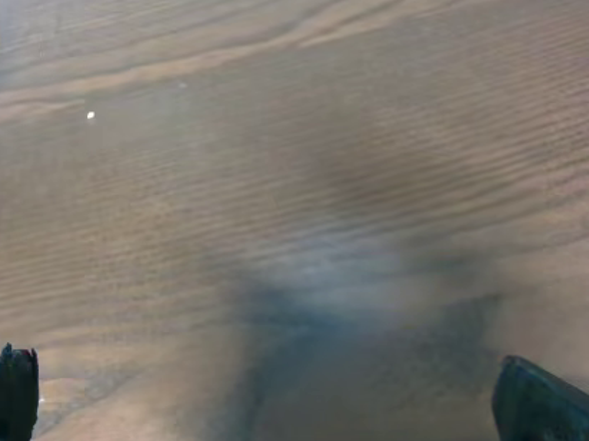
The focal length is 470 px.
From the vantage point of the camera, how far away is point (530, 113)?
242 mm

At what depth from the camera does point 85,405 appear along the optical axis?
19.1cm

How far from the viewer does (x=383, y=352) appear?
19.0cm

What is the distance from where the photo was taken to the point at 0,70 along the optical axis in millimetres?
317

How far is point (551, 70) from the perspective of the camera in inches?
10.04

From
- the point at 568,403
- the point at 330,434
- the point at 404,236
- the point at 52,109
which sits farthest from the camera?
the point at 52,109

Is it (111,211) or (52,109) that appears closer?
(111,211)

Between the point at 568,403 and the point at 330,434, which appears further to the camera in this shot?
the point at 330,434

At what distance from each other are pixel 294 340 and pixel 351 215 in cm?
6.5

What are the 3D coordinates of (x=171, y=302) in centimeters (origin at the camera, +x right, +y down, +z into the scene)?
(-5.7, 3.8, 21.1)

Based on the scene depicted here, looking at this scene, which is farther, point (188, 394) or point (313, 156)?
point (313, 156)

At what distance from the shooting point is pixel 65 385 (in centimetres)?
19.6

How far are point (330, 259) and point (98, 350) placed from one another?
0.112m

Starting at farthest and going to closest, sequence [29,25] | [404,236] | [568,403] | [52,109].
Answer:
[29,25]
[52,109]
[404,236]
[568,403]

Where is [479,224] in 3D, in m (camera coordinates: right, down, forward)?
(0.082, 0.002, 0.214)

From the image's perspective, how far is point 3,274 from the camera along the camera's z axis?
0.229 meters

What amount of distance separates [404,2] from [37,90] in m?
0.247

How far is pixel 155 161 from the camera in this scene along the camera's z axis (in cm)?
25.5

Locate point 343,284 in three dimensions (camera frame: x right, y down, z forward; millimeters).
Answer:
(21, 28, 207)

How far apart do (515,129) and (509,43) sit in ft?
0.208

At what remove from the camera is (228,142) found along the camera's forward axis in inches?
10.07

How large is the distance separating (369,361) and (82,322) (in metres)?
0.131

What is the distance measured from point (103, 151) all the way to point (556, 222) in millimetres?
236
